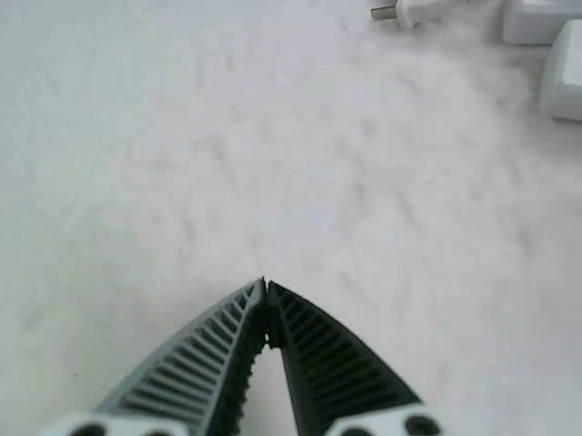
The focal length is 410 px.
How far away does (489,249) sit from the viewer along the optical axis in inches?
5.65

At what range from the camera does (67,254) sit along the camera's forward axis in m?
0.184

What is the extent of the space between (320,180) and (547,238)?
0.083 m

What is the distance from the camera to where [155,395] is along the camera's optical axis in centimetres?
8.4

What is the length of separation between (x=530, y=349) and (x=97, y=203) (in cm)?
18.2

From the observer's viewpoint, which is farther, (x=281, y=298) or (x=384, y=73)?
(x=384, y=73)

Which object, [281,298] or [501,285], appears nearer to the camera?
[281,298]

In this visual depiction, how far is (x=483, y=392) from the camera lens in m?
0.130

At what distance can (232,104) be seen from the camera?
0.190 meters

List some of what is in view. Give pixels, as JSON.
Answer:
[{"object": "plug", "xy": [400, 10]}]

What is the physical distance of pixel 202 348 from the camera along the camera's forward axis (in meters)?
0.098

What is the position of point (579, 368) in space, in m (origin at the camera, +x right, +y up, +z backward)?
(0.089, -0.047, -0.126)

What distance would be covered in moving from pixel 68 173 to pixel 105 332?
0.082 metres

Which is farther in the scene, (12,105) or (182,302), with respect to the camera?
(12,105)

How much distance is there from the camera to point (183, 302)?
0.164 m

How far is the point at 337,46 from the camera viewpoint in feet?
0.612

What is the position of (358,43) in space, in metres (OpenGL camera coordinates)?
(0.030, 0.078, -0.185)

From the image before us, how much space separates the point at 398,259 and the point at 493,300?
3.3 cm
